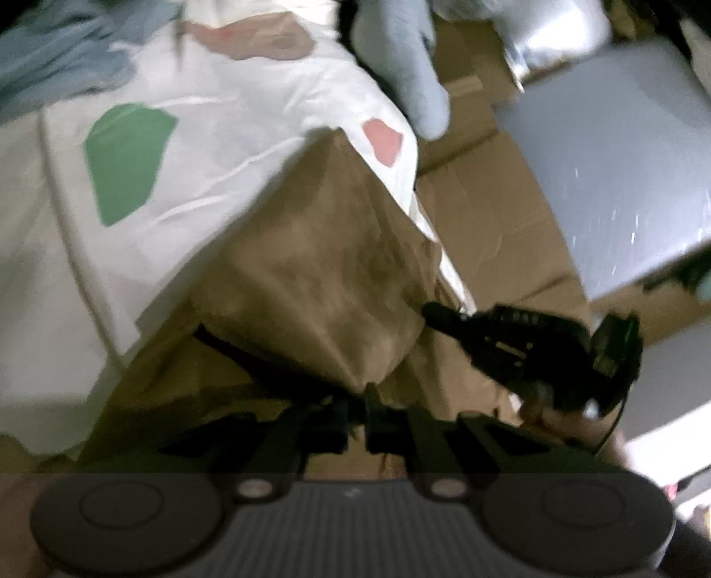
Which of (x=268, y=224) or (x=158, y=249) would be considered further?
(x=268, y=224)

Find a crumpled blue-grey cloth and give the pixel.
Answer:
[58, 54]

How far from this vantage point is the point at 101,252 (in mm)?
99

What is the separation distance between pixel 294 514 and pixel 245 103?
0.25m

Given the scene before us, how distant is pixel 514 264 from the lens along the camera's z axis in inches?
21.60

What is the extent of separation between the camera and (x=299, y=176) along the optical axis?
211mm

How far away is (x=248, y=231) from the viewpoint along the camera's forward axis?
0.527 ft

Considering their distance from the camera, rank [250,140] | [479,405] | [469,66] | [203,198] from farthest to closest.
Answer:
1. [469,66]
2. [479,405]
3. [250,140]
4. [203,198]

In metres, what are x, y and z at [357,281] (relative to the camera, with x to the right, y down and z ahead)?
(0.002, -0.021, 0.228)

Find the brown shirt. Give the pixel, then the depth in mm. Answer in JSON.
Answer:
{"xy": [320, 267], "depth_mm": 195}

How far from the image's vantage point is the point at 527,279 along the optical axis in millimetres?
544

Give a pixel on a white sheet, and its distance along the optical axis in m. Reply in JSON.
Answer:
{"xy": [231, 134], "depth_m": 0.179}

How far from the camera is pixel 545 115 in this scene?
1.481 feet

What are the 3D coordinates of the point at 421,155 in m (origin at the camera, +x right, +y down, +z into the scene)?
(0.125, -0.291, 0.550)

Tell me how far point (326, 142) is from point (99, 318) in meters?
0.22

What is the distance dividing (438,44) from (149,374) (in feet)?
2.18

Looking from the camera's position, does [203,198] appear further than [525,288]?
No

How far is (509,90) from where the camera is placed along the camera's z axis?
43.7 centimetres

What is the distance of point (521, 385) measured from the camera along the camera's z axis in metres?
0.21

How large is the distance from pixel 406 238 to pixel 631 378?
251mm
